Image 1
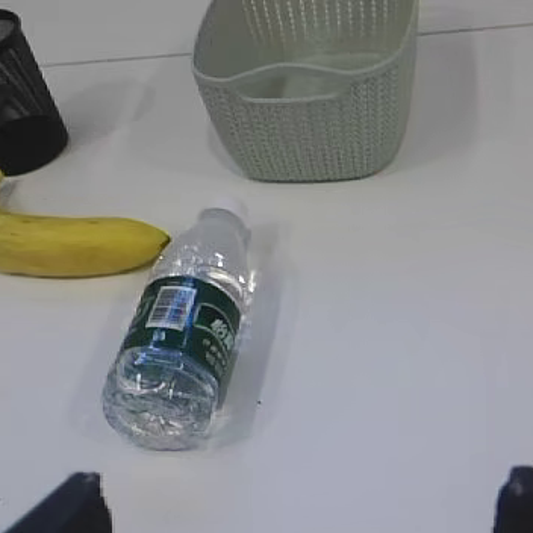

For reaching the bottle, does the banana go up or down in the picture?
down
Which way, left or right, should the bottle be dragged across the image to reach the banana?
left
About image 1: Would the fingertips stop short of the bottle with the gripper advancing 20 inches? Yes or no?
no
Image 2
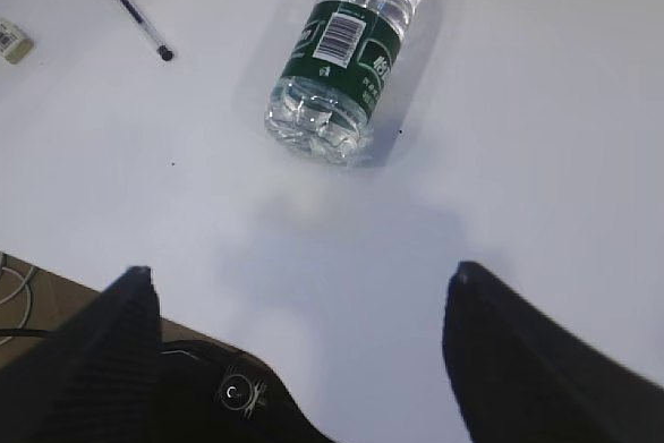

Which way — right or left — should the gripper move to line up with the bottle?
right
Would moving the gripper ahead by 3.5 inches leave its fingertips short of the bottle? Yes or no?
yes
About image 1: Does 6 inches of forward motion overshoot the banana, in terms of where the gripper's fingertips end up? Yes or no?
no
